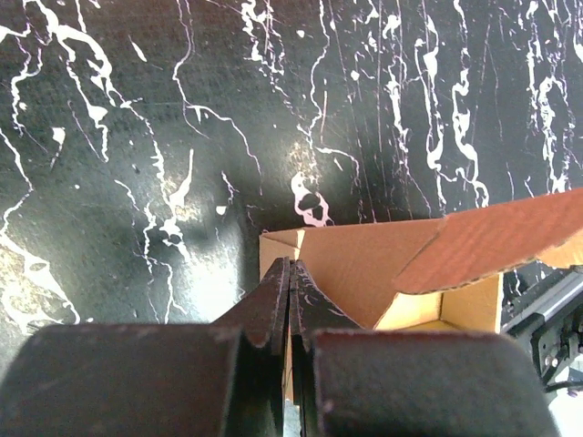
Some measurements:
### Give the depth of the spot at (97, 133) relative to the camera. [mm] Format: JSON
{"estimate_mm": 181}

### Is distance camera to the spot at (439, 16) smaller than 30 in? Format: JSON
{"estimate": true}

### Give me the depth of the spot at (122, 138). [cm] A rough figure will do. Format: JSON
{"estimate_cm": 19}

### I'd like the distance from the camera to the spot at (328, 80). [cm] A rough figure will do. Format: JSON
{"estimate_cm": 24}

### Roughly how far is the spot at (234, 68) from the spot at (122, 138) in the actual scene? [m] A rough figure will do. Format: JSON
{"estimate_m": 0.08}

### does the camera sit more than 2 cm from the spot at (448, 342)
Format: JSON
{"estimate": true}

